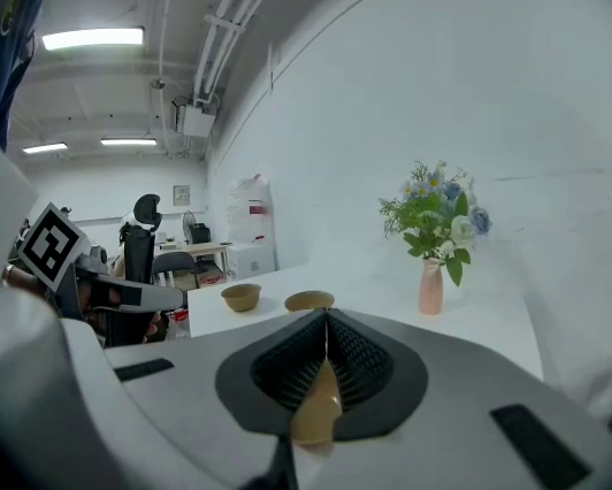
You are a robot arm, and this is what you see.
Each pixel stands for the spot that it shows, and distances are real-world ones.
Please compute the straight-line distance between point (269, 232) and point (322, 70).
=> roughly 112.4 centimetres
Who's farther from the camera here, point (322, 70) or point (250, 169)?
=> It's point (250, 169).
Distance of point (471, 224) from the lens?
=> Roughly 17.2 centimetres from the viewpoint.
